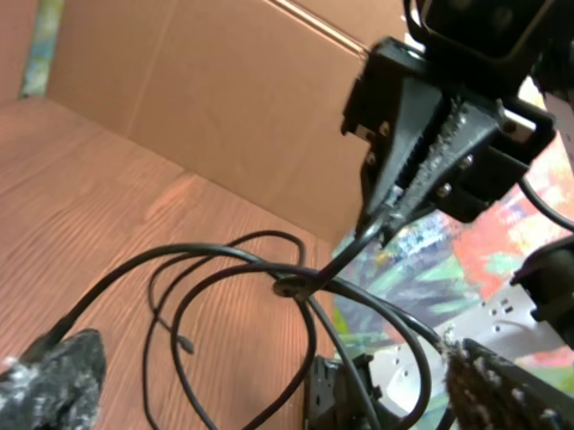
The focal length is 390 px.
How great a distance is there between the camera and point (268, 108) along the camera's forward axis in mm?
866

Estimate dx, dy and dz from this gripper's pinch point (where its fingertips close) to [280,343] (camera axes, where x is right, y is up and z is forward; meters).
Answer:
(-0.009, -0.188, 0.576)

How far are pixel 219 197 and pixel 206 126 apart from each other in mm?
170

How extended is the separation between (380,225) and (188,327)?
1.659 feet

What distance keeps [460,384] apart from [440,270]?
104.9cm

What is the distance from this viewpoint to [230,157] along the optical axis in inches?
36.71

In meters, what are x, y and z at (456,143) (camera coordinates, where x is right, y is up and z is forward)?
(0.077, 0.032, 0.178)

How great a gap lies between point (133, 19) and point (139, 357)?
67.2cm

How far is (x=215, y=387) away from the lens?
1.789 feet

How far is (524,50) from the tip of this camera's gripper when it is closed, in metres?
0.165

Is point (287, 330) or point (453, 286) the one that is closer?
point (287, 330)

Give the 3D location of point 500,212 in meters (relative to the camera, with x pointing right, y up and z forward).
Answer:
(0.527, 0.007, 0.963)

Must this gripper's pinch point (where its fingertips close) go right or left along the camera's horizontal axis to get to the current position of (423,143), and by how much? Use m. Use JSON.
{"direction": "right", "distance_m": 0.067}

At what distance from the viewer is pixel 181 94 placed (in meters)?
0.867

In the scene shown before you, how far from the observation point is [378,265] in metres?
1.076

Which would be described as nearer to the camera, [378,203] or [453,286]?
[378,203]

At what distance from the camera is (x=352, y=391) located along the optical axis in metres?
0.459

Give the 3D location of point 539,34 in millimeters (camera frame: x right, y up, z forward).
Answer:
(103, 74, 158)

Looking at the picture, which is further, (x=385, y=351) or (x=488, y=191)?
(x=385, y=351)

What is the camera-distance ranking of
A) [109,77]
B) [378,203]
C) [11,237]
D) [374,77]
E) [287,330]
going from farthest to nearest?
[109,77] > [287,330] > [11,237] > [374,77] > [378,203]

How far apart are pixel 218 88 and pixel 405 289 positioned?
73.6cm

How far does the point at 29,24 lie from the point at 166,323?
654 millimetres

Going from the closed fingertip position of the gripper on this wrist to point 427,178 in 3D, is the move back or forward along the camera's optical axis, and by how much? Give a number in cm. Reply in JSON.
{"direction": "forward", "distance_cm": 7.7}

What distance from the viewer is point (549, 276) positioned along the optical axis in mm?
377

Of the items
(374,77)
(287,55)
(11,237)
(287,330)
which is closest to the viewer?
(374,77)

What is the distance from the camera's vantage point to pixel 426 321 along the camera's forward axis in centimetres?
115.7

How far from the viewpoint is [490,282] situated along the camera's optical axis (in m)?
1.066
